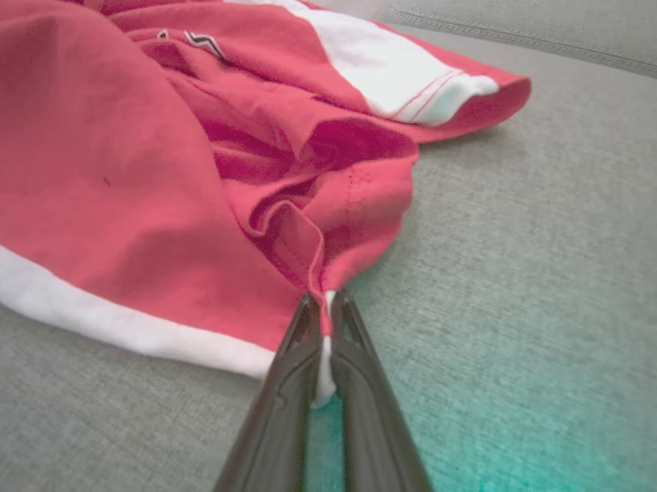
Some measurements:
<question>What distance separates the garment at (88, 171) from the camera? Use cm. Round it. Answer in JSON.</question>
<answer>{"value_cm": 11}</answer>
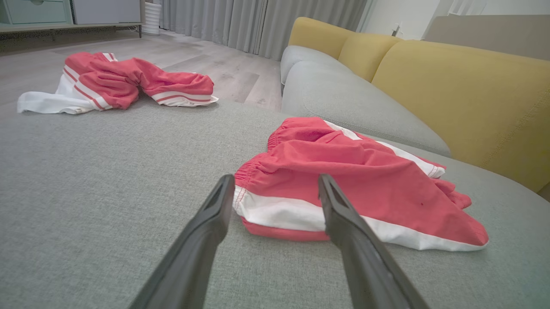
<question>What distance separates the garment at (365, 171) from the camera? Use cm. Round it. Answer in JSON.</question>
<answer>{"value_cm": 21}</answer>
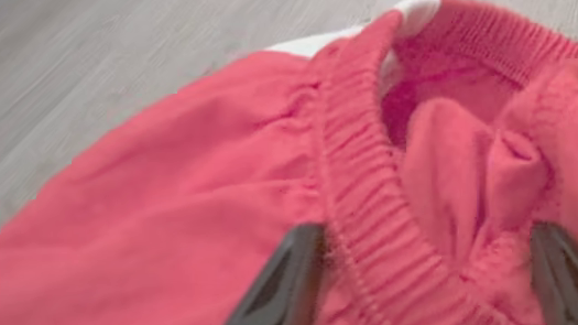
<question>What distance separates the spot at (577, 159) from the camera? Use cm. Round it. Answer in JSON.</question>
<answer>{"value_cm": 9}</answer>
